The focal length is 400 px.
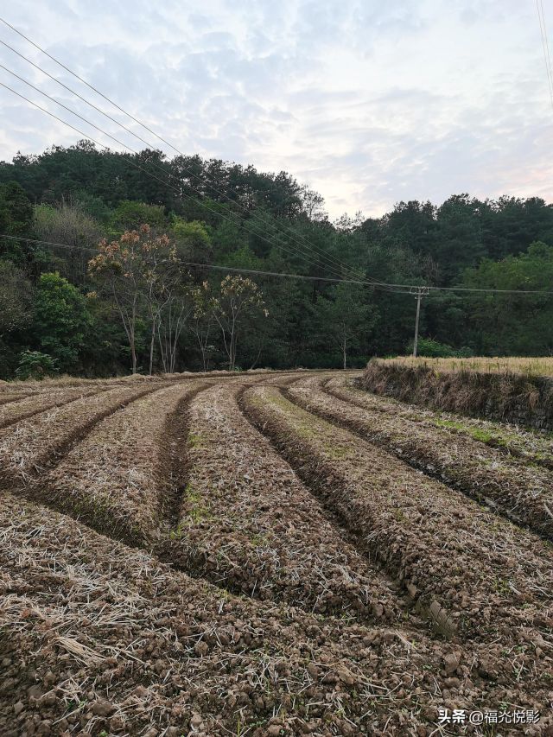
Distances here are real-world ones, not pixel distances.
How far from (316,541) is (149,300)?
2649 cm

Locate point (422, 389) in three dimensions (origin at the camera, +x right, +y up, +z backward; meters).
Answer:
(5.09, -0.72, -13.94)

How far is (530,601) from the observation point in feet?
11.8

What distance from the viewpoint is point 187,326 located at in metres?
38.8

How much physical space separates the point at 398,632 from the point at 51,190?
202ft

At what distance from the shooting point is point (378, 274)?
5375 cm

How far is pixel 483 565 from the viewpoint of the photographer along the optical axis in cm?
409

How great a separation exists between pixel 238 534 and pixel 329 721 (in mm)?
2322

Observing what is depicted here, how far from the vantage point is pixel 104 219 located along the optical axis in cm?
4488

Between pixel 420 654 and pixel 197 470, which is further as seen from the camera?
pixel 197 470

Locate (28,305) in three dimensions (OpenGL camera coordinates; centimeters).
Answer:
(-1593, 406, -2581)

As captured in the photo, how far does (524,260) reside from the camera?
49.1 metres

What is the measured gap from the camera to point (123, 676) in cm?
262

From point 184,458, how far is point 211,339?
114 ft

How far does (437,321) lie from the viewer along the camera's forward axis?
5756 cm

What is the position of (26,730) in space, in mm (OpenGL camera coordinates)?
(-1389, -2011, -2229)

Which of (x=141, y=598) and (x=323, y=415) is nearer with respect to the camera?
(x=141, y=598)

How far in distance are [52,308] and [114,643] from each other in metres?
27.8

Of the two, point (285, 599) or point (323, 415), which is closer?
point (285, 599)

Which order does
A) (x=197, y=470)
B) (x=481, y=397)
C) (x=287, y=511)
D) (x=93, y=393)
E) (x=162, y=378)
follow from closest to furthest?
(x=287, y=511) < (x=197, y=470) < (x=481, y=397) < (x=93, y=393) < (x=162, y=378)

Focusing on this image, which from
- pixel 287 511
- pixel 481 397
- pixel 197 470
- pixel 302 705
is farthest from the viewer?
pixel 481 397

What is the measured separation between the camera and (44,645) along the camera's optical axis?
2.77 meters

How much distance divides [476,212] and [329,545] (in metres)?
87.8
